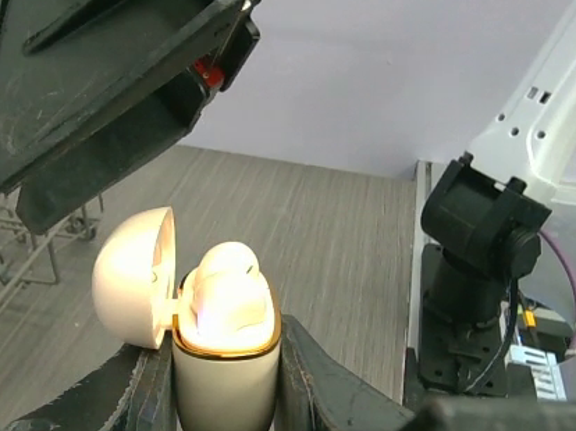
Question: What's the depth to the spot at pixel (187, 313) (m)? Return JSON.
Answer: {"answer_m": 0.109}

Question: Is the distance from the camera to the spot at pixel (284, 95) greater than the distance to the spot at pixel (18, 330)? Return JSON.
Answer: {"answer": true}

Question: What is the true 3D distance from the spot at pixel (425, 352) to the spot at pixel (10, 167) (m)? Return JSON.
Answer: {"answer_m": 0.409}

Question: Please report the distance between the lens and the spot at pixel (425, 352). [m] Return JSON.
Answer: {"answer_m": 0.470}

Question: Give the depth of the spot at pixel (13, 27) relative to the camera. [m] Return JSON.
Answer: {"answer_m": 0.132}

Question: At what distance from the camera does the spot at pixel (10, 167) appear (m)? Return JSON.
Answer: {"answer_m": 0.128}

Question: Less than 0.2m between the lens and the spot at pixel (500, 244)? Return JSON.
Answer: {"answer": false}

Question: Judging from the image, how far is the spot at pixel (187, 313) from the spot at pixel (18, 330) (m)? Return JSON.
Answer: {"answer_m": 0.419}

